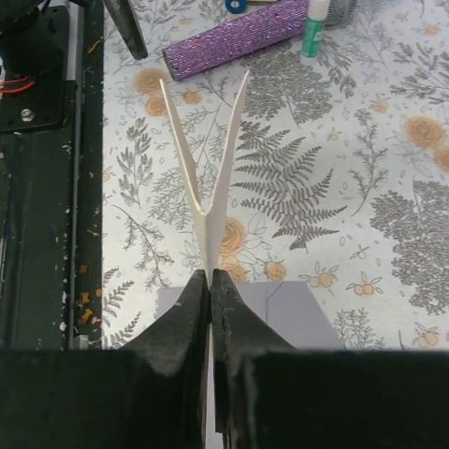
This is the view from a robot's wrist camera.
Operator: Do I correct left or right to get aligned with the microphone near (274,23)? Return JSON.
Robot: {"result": "right"}
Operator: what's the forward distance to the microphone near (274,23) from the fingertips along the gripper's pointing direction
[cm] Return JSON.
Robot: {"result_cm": 38.5}
